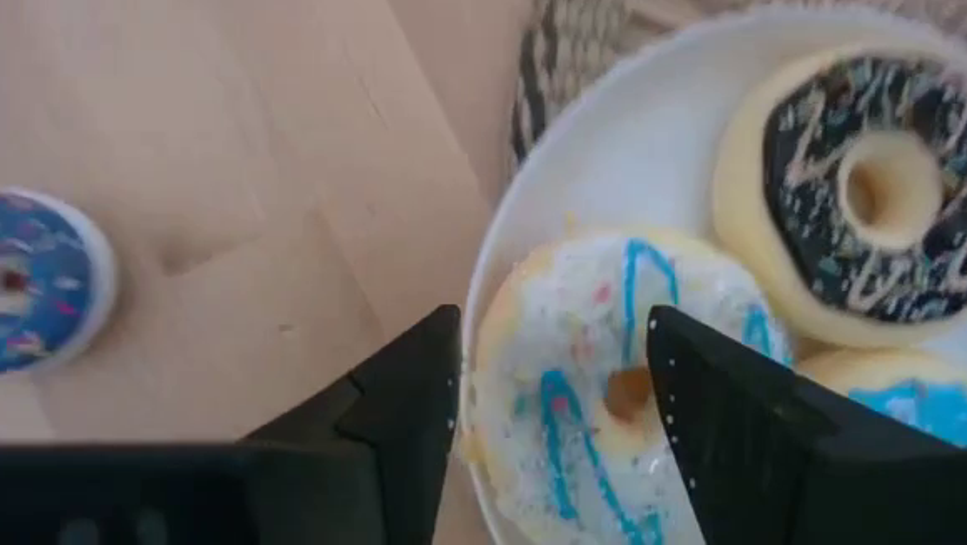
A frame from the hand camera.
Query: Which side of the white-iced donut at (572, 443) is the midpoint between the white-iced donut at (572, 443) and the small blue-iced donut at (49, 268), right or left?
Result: left
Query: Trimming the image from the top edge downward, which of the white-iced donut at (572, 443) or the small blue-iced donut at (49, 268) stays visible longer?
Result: the white-iced donut
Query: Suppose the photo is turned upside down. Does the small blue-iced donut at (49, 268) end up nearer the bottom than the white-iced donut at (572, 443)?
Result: yes
